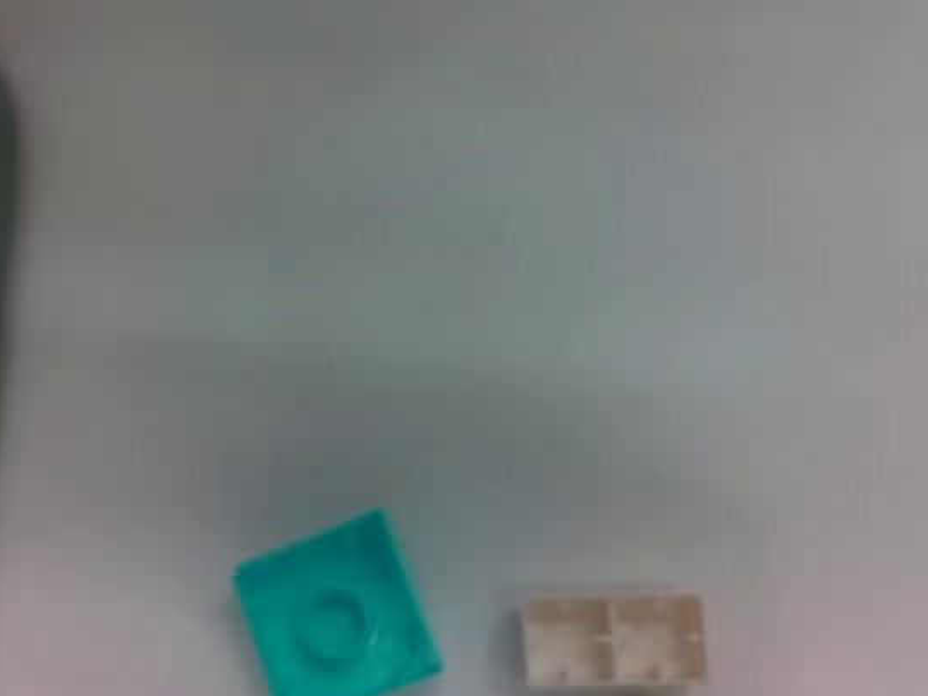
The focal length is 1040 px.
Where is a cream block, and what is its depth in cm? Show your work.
Location: (616, 638)
Endpoints: (523, 644), (706, 639)
Apparent size = √((706 - 523)² + (644 - 639)²) = 183 px
Actual size ≈ 3.1 cm
Distance from the camera = focal length · actual size / apparent size = 1040 · 3.1 / 183 = 17.6 cm
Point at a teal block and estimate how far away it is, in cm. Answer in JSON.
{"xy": [335, 641], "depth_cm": 19.5}
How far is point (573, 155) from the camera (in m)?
0.216
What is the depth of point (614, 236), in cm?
21.2
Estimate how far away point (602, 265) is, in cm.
21.1
